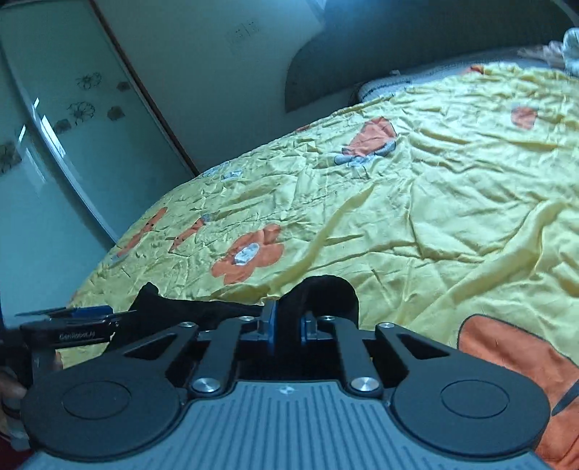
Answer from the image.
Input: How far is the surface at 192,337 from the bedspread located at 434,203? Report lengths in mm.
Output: about 219 mm
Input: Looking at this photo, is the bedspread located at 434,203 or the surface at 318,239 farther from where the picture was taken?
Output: the surface at 318,239
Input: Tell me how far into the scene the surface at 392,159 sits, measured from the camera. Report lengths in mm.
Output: about 314 mm
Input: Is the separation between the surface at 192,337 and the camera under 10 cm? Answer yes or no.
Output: yes
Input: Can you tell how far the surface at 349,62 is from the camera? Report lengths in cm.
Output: about 108.8 cm
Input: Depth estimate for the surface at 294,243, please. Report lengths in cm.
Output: about 27.5 cm
